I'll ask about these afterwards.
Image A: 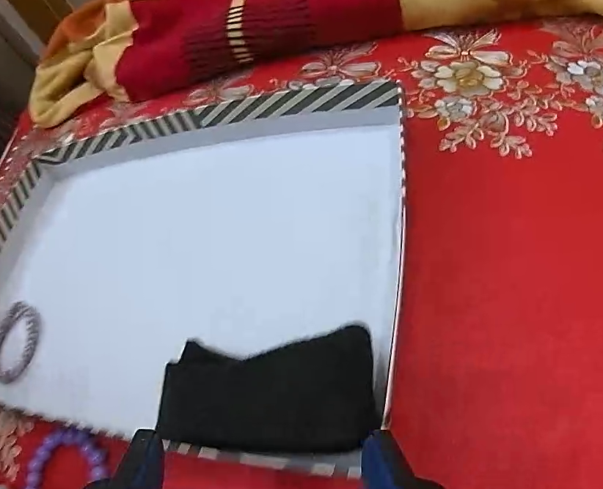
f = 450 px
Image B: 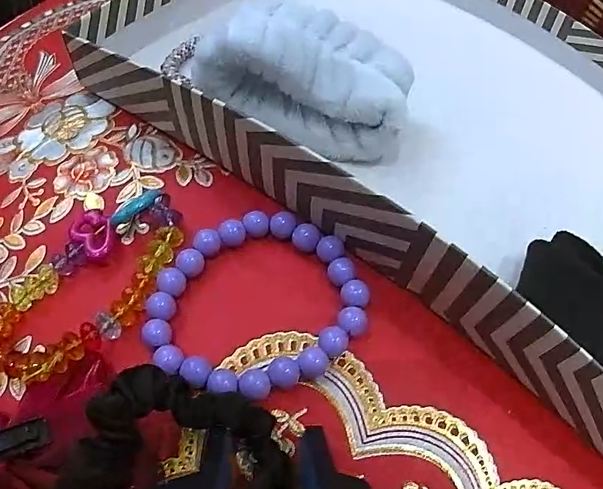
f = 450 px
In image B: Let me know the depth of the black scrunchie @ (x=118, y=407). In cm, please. Its depth is about 10.3 cm.
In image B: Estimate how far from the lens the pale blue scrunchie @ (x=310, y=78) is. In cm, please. Approximately 15.5 cm.
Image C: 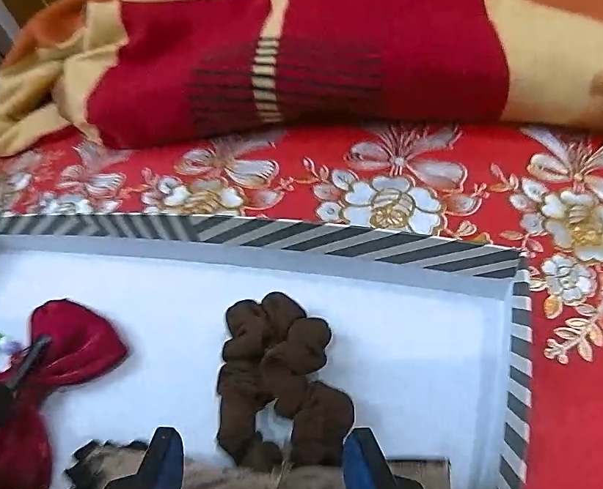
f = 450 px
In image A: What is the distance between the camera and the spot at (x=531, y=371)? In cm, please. The depth is 18.2 cm.
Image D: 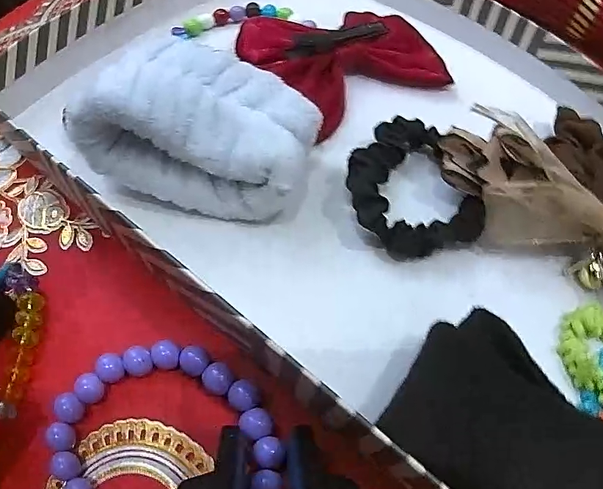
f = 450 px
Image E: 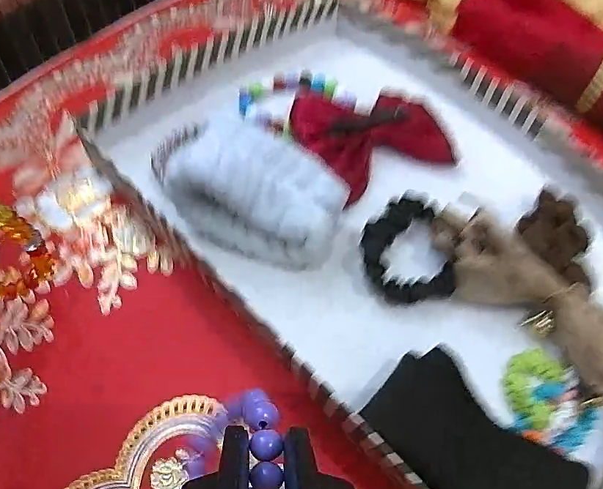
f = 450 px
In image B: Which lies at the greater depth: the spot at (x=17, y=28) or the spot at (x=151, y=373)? It would be the spot at (x=17, y=28).
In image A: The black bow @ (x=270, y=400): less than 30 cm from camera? yes
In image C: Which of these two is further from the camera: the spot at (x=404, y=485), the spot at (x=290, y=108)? The farther one is the spot at (x=290, y=108).
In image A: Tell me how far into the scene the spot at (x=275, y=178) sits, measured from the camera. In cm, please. Around 29.5 cm.
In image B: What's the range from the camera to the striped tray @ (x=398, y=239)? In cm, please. It's 13.1 cm away.
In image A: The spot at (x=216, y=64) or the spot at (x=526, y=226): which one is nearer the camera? The spot at (x=526, y=226) is closest.
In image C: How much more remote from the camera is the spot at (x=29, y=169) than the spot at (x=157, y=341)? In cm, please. 12.6 cm more distance.
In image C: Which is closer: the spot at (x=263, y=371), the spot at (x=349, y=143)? Pretty sure it's the spot at (x=263, y=371).
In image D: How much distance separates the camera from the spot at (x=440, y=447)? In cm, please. Close to 10.2 cm.
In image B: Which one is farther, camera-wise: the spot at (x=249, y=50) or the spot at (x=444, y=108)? The spot at (x=444, y=108), it's more distant.
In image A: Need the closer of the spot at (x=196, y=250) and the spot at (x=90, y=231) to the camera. The spot at (x=196, y=250) is closest.
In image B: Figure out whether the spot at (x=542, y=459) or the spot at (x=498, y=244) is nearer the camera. Looks like the spot at (x=542, y=459).
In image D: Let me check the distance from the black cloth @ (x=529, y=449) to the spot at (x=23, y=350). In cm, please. Just about 15.7 cm.
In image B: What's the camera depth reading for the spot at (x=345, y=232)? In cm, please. It's about 14.9 cm away.
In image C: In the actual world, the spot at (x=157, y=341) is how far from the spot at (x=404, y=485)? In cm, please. Somewhere around 15.0 cm.
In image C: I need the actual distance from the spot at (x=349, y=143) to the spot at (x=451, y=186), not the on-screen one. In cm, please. That's roughly 6.7 cm.
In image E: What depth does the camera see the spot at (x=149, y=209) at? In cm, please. That's 20.1 cm.
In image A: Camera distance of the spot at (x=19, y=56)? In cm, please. Estimated at 64.8 cm.
